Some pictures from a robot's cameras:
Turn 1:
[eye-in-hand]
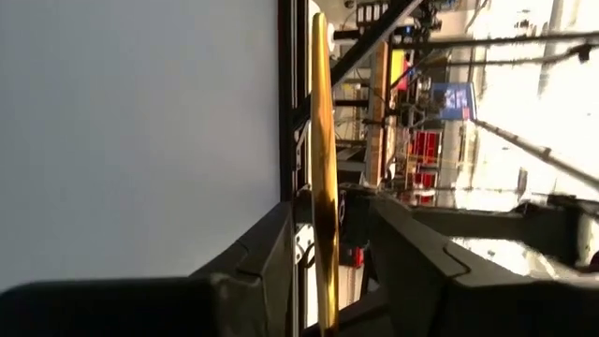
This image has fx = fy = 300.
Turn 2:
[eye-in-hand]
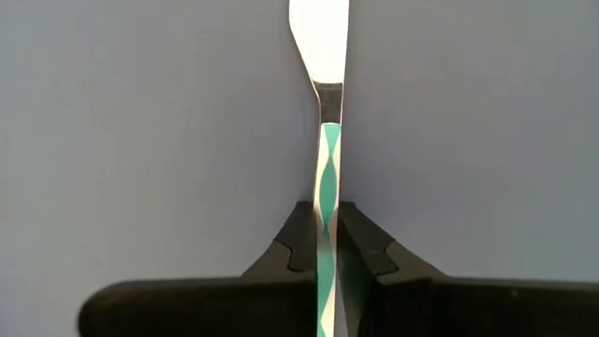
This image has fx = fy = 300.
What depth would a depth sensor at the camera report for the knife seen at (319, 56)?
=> 9.8 centimetres.
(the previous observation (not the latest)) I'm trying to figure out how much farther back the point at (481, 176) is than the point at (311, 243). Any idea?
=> 317.0 centimetres.
